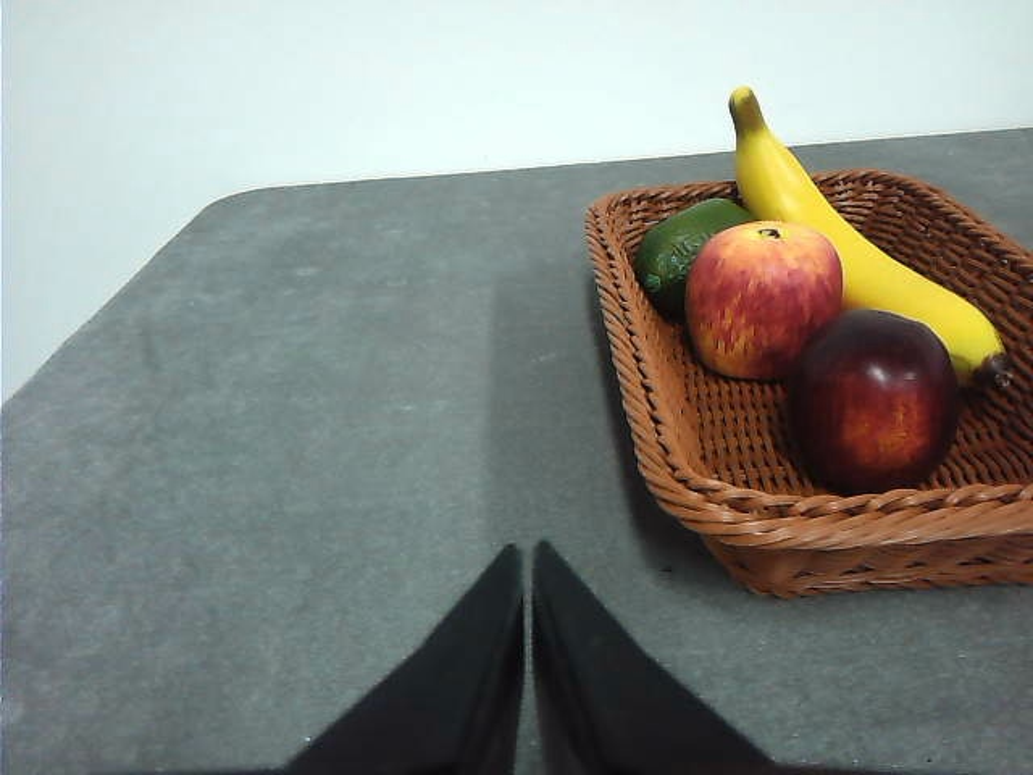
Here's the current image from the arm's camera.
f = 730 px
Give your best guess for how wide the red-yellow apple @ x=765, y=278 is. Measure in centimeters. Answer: 6.7
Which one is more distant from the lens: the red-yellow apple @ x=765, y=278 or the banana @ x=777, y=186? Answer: banana
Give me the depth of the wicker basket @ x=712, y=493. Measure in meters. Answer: 0.213
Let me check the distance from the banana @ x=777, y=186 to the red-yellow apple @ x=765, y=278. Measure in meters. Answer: 0.102
